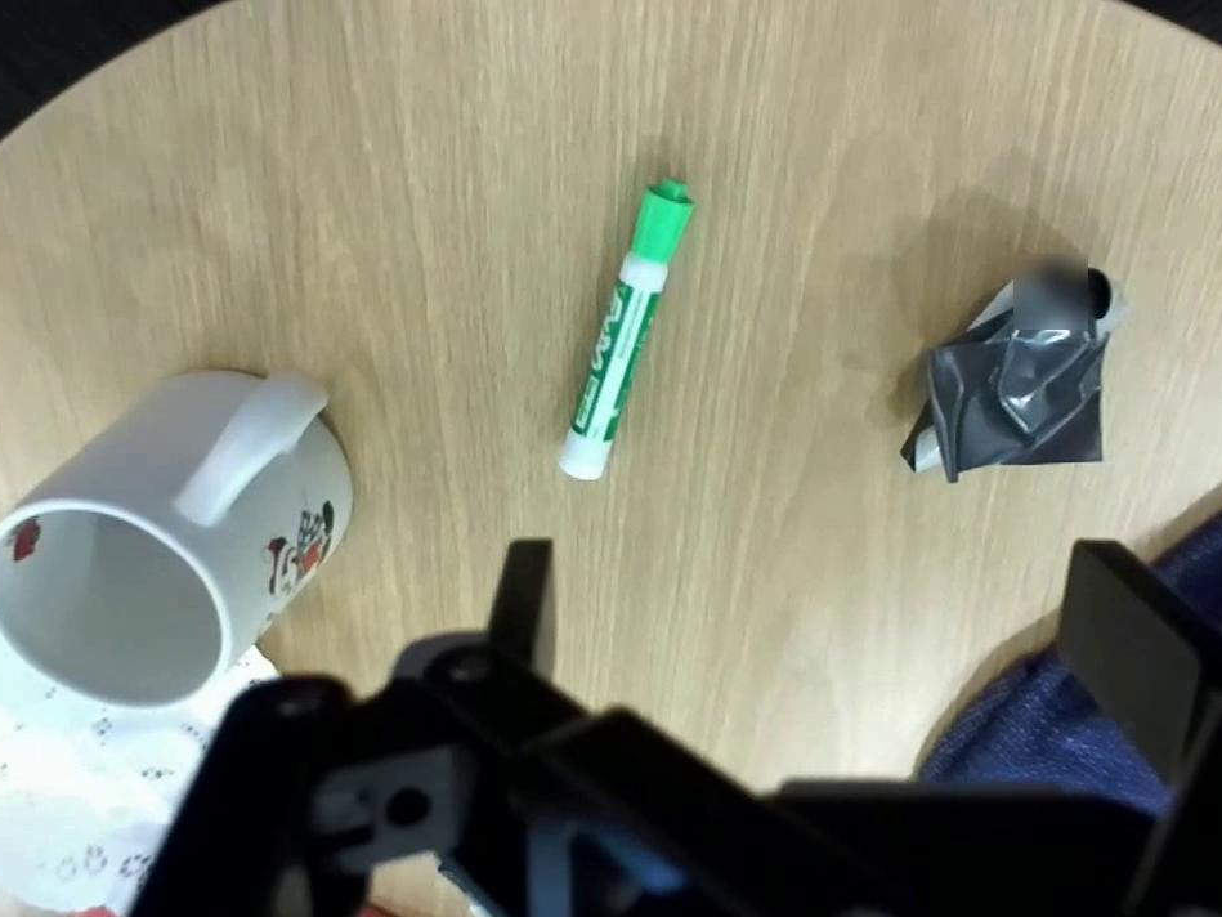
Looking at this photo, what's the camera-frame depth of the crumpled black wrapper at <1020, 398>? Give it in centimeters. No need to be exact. 33 centimeters
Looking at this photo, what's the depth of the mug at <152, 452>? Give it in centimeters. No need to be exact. 31 centimeters
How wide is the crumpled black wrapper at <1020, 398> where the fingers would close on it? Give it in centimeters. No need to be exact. 6 centimeters
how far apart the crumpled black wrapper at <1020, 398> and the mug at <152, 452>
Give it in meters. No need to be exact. 0.29 meters
